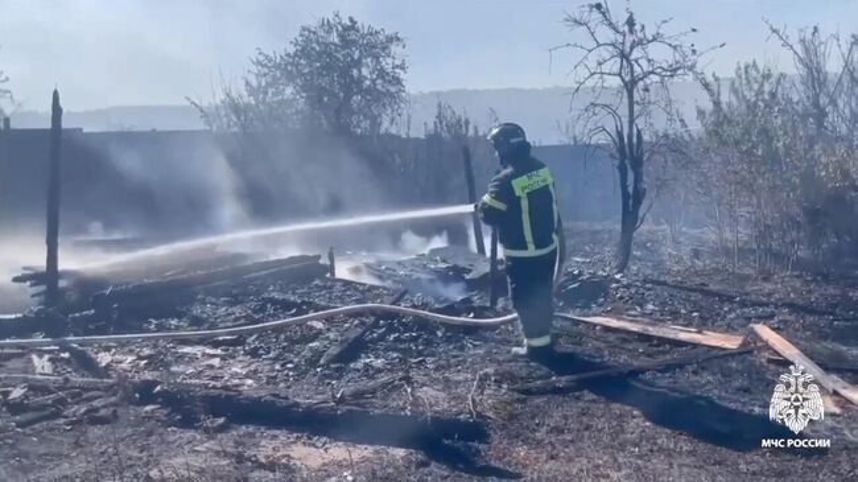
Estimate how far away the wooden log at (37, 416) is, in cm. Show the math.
Edge pixels: (13, 424), (61, 409)
Physical size ≈ 37.3 cm
Apparent size = √((61 − 13)² + (424 − 409)²) = 50 px
Focal length ≈ 940 px
Distance from the camera = focal length × physical size ÷ apparent size = 940 × 37.3 ÷ 50 = 701.2 cm
